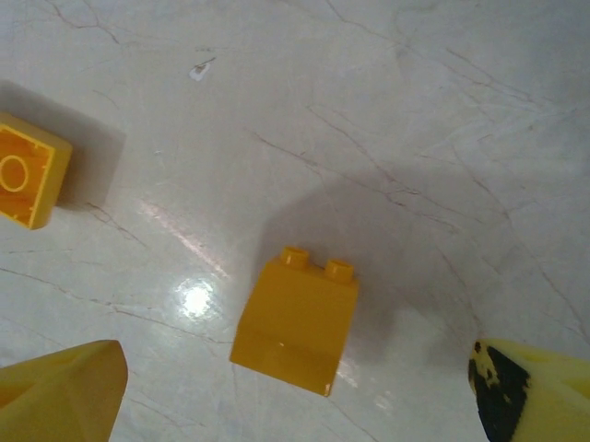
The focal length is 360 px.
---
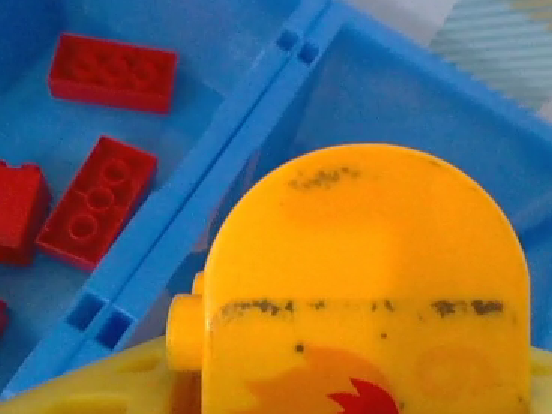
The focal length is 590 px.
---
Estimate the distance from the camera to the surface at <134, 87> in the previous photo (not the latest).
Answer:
Roughly 14.2 cm from the viewpoint.
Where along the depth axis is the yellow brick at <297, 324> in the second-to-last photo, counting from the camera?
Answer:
Around 10.7 cm.
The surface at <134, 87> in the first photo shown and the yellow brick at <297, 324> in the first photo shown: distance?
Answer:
About 11.0 cm, straight-line.
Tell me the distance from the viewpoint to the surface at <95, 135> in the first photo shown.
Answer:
Approximately 14.7 cm.
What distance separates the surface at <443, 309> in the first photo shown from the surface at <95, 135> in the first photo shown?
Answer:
15.0 cm
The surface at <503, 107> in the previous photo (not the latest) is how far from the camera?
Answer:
Around 11.6 cm.
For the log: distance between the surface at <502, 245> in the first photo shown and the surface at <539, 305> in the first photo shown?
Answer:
They're about 2.3 cm apart.
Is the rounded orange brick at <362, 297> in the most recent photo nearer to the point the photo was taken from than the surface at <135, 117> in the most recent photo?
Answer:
yes
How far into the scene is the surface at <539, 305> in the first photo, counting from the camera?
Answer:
It's about 11.8 cm away.
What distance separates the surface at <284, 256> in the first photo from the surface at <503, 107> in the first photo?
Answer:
Roughly 8.7 cm.
